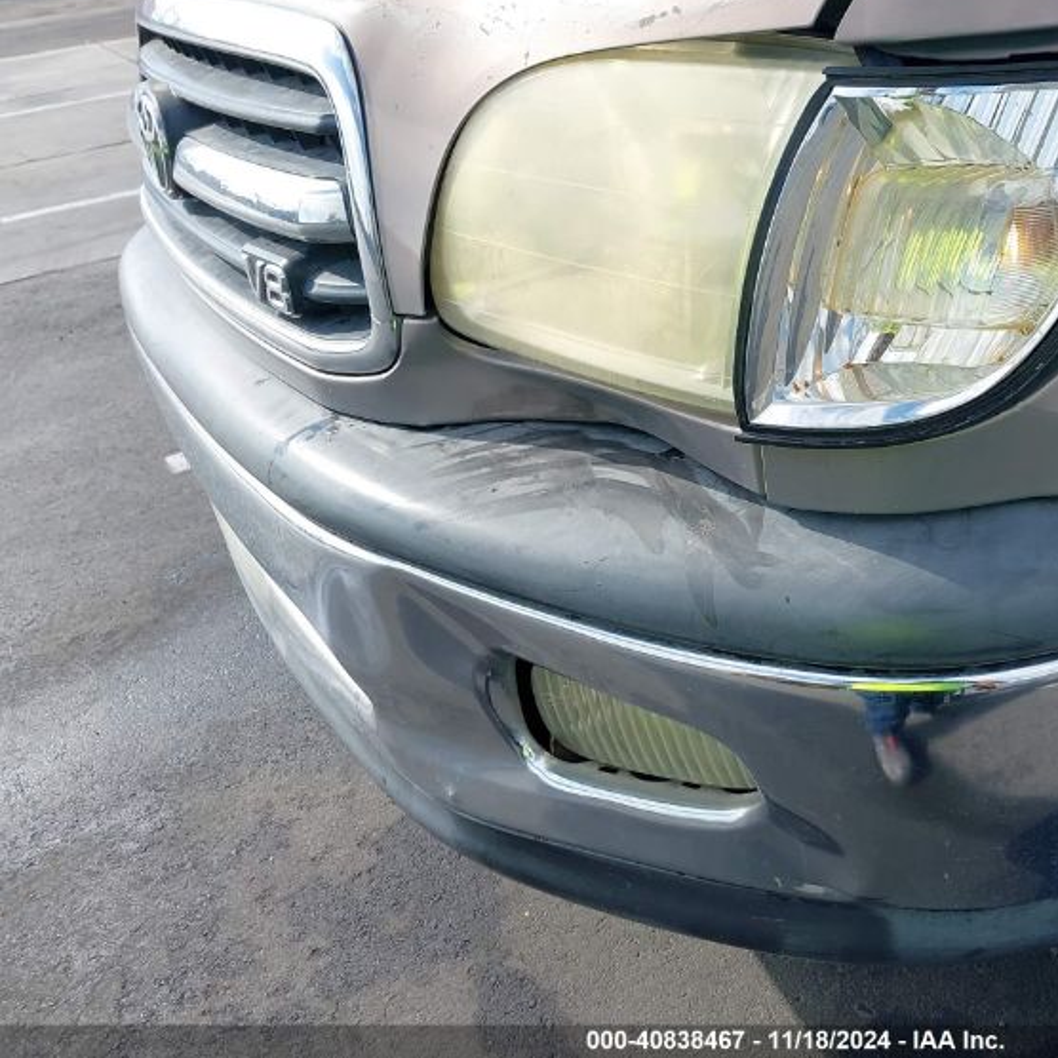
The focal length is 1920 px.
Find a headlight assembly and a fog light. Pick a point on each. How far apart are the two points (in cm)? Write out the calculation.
Headlight assembly: at (792, 196), depth ~ 116.7 cm
Fog light: at (628, 737), depth ~ 130.5 cm
Difference across the image ~ 36.6 cm
Depth difference = 130.5 - 116.7 = 13.8 cm
Distance = sqrt(difference across the image**2 + depth difference**2) = sqrt(36.6**2 + 13.8**2) = 39.1 cm
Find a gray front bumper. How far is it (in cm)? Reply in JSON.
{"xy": [821, 819], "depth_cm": 121.2}
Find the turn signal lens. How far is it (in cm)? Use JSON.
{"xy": [931, 246], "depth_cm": 116.7}
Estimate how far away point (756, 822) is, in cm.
124.7
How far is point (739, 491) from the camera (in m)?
1.23
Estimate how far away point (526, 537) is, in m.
1.24
